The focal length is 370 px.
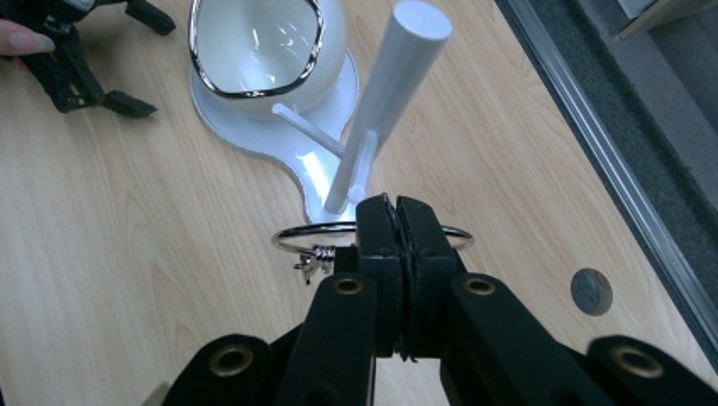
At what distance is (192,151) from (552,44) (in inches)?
51.30

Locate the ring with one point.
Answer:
(292, 234)

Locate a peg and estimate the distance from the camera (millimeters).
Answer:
(363, 164), 162 millimeters

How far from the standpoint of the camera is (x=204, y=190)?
34.4 cm

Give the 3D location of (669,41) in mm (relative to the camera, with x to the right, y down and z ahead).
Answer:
(1145, -597, 1339)

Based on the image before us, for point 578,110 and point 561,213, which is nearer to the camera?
point 561,213

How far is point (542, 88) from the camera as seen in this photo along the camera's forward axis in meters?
0.442

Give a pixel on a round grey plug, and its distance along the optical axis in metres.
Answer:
[591,290], 0.388 metres

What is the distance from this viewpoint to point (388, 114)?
15.4 centimetres

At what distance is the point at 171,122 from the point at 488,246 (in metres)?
0.340

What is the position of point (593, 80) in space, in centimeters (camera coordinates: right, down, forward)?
(79.7, -41.8, 123.0)

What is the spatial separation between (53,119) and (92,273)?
15.1 centimetres

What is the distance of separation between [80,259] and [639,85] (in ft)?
5.274

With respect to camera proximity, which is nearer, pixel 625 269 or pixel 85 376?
pixel 85 376

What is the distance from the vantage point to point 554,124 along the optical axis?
432 mm

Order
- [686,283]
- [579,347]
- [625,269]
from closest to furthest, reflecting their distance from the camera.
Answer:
[579,347] → [625,269] → [686,283]

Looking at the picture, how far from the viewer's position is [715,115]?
4.221ft

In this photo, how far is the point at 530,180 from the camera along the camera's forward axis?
0.407 m

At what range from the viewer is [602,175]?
1145 mm

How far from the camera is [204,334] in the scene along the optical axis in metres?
0.313
